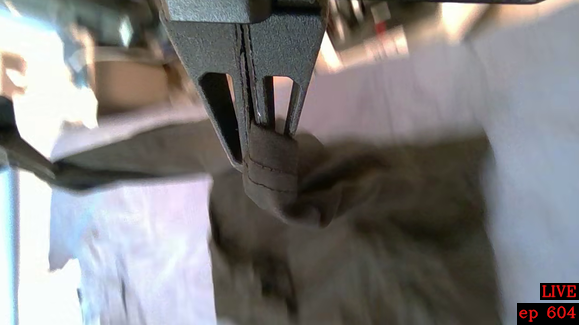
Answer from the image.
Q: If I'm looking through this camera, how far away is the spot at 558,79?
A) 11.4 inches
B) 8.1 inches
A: A
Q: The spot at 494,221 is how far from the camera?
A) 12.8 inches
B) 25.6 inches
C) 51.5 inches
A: A
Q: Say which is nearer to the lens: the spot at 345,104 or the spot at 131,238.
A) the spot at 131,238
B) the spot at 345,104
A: B
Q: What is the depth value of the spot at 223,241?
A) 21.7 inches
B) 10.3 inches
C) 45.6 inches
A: A
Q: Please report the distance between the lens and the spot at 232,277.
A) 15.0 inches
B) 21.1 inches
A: B
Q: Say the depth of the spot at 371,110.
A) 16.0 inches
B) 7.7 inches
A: A
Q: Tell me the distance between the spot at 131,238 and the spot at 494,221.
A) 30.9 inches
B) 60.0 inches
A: A
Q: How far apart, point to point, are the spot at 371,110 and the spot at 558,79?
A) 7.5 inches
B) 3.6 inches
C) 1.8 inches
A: A
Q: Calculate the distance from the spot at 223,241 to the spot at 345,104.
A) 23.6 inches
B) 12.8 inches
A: B
